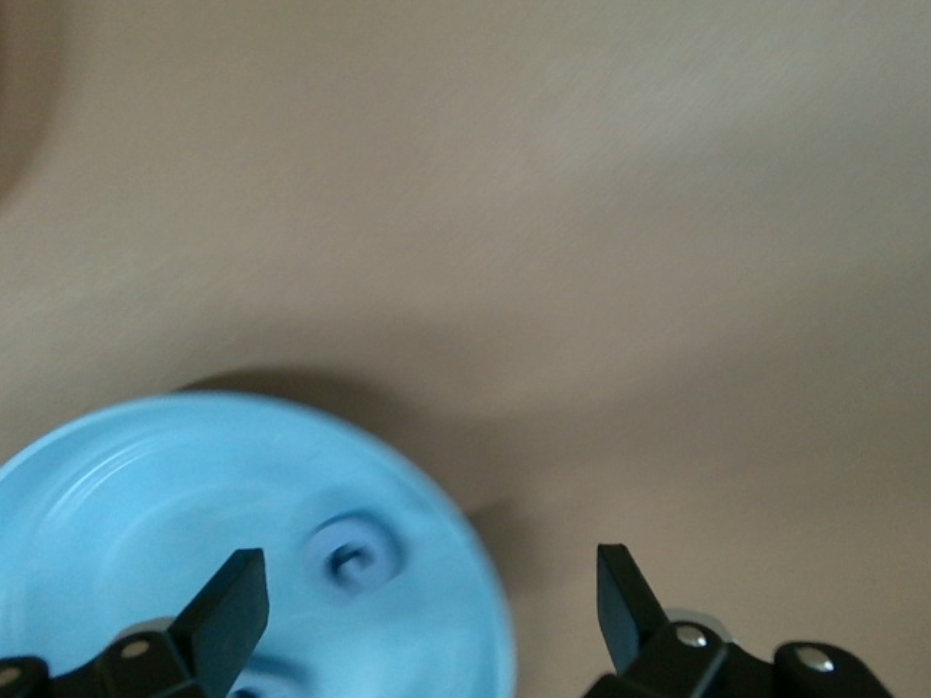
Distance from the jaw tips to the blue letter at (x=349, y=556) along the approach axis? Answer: Roughly 41 millimeters.
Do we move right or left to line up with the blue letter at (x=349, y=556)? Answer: Left.
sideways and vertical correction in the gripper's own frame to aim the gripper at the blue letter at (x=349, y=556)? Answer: 33 millimeters left, 21 millimeters down.
